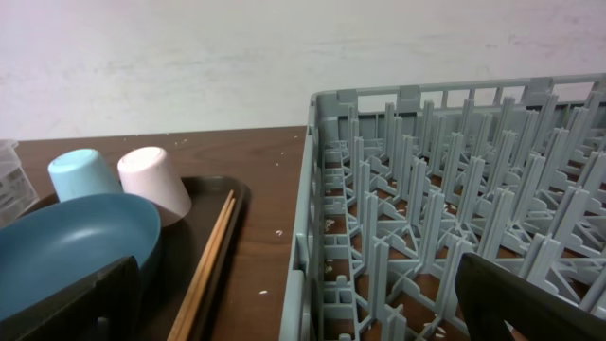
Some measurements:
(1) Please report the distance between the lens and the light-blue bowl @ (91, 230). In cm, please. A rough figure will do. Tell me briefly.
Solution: Approximately 36 cm.
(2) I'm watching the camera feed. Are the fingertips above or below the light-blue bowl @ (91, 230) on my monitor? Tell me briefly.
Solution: The fingertips appear below the light-blue bowl @ (91, 230) in the image.
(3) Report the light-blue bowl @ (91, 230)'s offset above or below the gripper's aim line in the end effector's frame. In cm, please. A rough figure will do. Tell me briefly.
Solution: Move the gripper 14 cm down.
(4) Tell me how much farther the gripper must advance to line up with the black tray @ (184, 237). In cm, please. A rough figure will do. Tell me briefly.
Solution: Around 22 cm to go.
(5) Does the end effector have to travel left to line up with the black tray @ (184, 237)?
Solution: Yes.
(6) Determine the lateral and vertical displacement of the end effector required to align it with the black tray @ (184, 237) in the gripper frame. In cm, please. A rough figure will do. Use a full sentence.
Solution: It's 14 cm left and 15 cm down in the gripper's frame.
